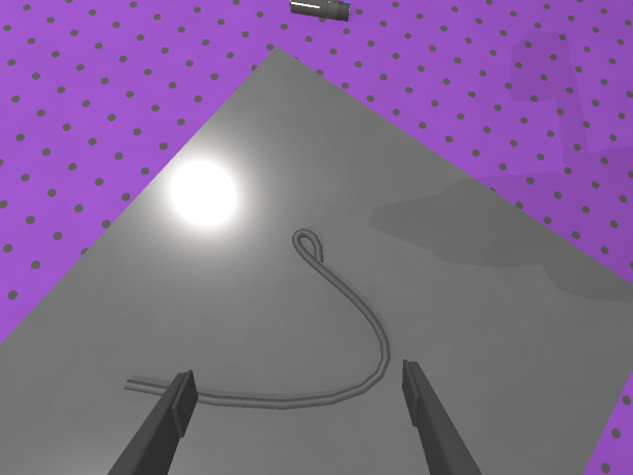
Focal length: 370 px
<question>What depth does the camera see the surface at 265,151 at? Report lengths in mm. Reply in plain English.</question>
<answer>290 millimetres or so.</answer>
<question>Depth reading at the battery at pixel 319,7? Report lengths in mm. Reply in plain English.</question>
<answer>About 311 millimetres.</answer>
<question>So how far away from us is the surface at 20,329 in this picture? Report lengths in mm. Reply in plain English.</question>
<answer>About 252 millimetres from the camera.</answer>
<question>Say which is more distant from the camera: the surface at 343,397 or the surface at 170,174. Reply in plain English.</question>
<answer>The surface at 170,174, by depth.</answer>
